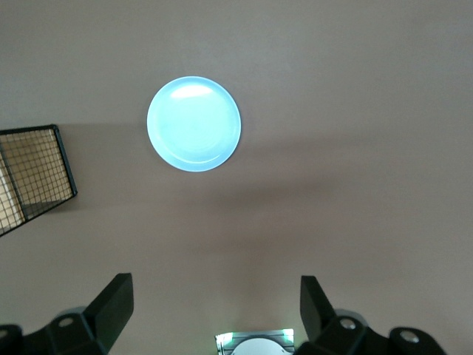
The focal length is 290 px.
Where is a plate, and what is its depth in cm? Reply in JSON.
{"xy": [194, 122], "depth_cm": 57.7}
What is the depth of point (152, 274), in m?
0.681
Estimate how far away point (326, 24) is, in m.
0.520
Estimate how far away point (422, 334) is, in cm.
9.6
